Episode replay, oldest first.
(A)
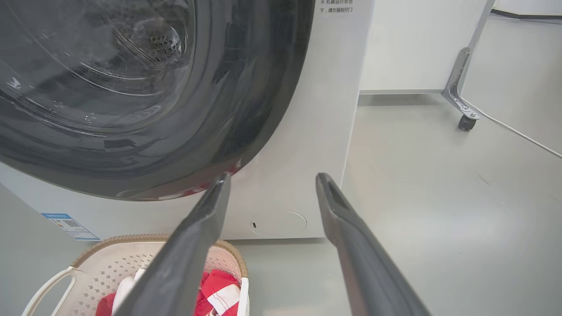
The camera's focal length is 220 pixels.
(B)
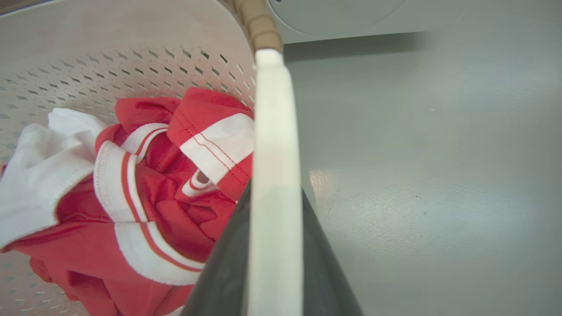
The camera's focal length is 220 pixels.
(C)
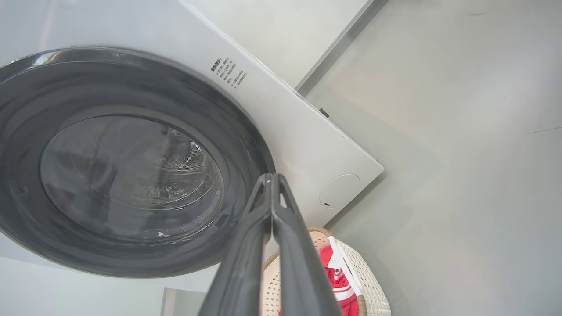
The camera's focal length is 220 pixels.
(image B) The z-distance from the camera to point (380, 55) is 21.6 centimeters.
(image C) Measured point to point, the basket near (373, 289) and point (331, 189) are 23.1 centimeters apart.
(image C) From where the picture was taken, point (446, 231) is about 42.4 centimeters away.
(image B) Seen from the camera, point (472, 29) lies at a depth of 20.3 centimeters.
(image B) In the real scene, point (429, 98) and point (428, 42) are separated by 6.2 centimeters, point to point.
